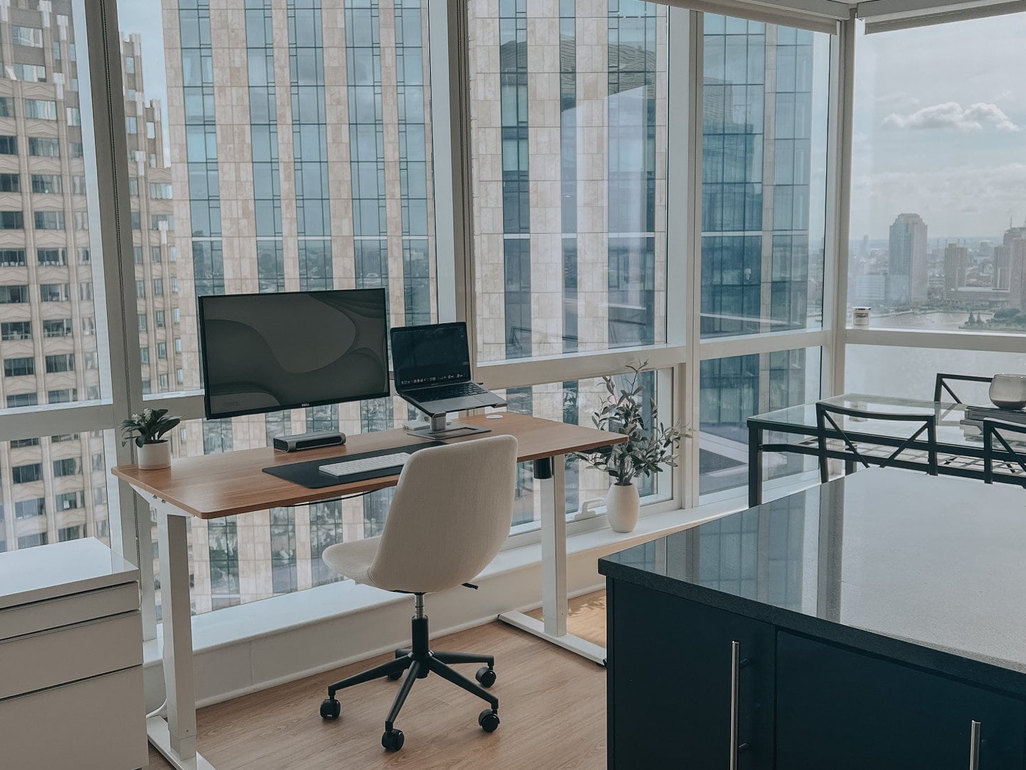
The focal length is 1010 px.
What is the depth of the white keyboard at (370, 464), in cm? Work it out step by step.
Endpoints: (320, 472), (410, 456)
True size ≈ 27.1 cm
Size in the image = √((410 - 320)² + (472 - 456)²) = 91 px
Distance = focal length × true size / size in the image = 1010 × 27.1 / 91 = 300.8 cm
